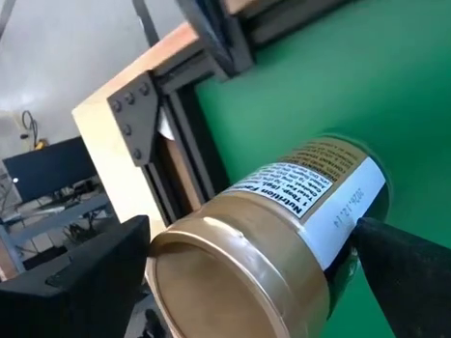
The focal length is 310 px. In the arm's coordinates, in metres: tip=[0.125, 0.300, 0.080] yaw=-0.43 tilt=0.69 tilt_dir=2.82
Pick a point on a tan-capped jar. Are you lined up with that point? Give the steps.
Tan-capped jar: at (267, 253)
Going straight down, the gripper lands at: (334, 163)
Error right in the image ≈ 0.017 m, ignoring height (the point only appears left of the landing spot because of the viewpoint)
Error up in the image ≈ 0.008 m, ignoring height (the point only appears below the landing spot because of the viewpoint)
Image right, in the arm's axes = (cos(yaw), sin(yaw)) = (cos(-0.43), sin(-0.43)) = (0.909, -0.417)
Image up, in the arm's axes = (-sin(yaw), cos(yaw)) = (0.417, 0.909)
Move = error right × image right + error up × image up = 0.017 × (0.909, -0.417) + 0.008 × (0.417, 0.909) = (0.019, 0.000) m
New position = tip + move = (0.125, 0.300) + (0.019, 0.000) = (0.144, 0.300) m
Length of the move = √(0.019² + 0.000²) = 0.019 m
Lined up (within 0.02 m)? 0.019 < 0.02, so yes
